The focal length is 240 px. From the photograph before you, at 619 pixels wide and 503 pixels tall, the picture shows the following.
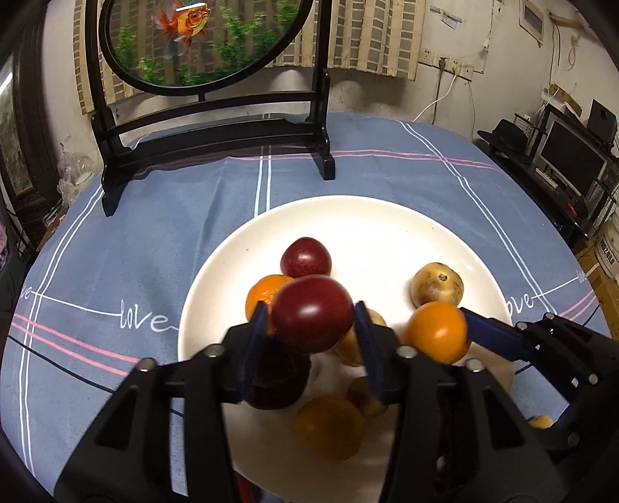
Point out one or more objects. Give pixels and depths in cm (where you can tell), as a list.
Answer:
- white plate [371, 224]: 22.6 cm
- dark red apple [313, 314]: 9.2 cm
- red plum [305, 257]: 17.1 cm
- blue tablecloth [116, 240]: 22.2 cm
- round goldfish panel [205, 40]
- monitor [572, 158]

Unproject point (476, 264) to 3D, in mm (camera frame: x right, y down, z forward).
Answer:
(156, 18, 181)

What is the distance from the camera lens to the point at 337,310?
9.7 cm

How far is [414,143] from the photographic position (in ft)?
1.298

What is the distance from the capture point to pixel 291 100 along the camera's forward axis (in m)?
0.296

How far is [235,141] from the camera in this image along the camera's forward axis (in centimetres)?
31.9

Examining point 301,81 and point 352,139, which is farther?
point 301,81

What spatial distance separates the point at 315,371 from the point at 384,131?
0.446 m

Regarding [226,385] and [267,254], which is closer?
[226,385]

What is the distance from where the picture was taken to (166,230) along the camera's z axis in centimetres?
23.0

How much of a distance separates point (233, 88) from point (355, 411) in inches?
40.35

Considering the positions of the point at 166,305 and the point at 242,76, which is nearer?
the point at 166,305

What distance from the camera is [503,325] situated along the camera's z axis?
0.316ft

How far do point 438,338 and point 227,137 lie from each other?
1.149 ft

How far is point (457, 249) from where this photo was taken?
197 mm

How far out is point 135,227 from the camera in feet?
0.772

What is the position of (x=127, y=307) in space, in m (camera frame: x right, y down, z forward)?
(-0.159, 0.054, 0.159)

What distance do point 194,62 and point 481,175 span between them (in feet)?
1.640
